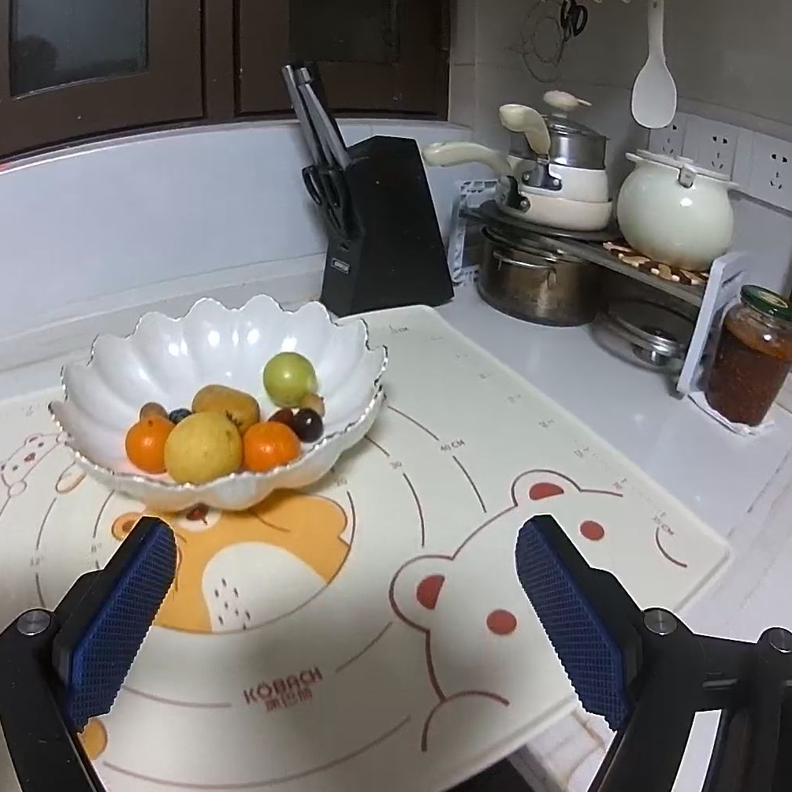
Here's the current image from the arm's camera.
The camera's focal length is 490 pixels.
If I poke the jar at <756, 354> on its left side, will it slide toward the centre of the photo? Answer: no
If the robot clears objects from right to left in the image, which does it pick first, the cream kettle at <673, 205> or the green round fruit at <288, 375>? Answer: the cream kettle
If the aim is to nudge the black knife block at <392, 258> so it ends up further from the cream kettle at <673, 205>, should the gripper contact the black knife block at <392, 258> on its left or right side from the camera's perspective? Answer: right
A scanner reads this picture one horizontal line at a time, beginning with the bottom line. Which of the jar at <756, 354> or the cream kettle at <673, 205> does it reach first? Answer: the jar
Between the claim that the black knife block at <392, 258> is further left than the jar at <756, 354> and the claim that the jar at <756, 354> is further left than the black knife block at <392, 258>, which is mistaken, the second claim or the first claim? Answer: the second claim
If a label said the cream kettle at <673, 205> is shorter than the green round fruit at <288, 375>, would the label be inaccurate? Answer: yes
